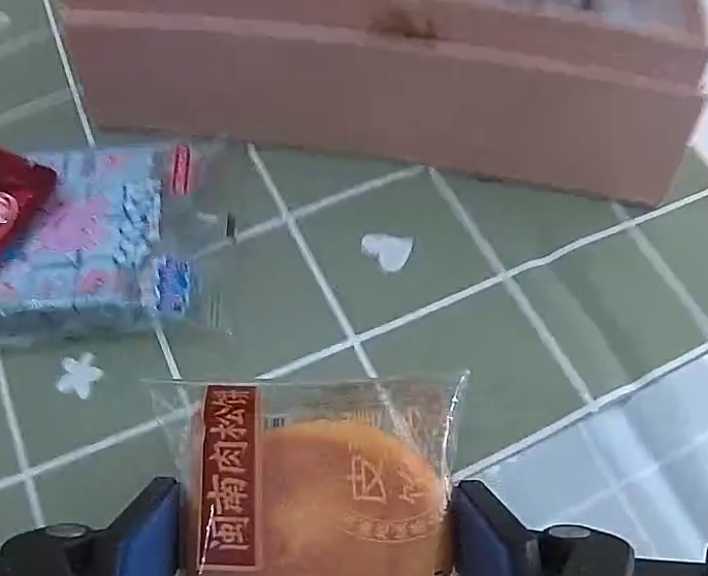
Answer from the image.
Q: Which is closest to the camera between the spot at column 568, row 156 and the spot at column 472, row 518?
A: spot at column 472, row 518
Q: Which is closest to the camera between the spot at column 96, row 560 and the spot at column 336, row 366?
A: spot at column 96, row 560
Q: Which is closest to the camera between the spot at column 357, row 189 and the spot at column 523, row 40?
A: spot at column 523, row 40
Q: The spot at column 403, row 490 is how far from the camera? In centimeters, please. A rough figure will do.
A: 12
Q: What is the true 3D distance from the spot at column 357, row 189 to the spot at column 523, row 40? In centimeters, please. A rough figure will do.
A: 7
